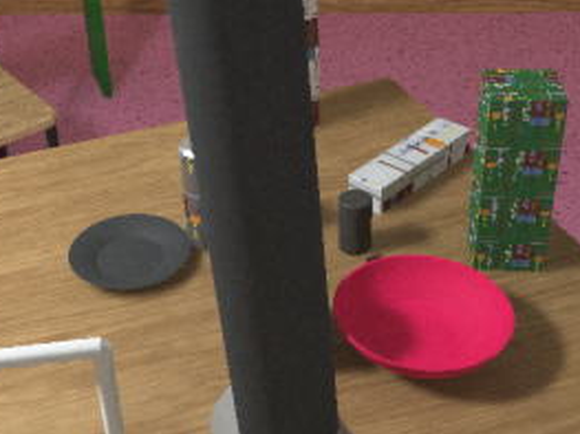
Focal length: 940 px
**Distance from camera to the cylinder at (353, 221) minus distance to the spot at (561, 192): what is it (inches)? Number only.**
-66.1

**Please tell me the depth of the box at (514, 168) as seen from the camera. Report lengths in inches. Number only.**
38.7

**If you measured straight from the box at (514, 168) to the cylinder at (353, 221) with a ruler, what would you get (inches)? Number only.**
7.0

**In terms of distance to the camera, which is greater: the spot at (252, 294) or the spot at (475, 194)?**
spot at (475, 194)

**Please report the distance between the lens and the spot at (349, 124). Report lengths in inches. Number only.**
52.0

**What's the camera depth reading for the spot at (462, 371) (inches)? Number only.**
34.7

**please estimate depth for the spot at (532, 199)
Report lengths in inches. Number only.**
39.5

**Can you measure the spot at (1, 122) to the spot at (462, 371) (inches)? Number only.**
62.5

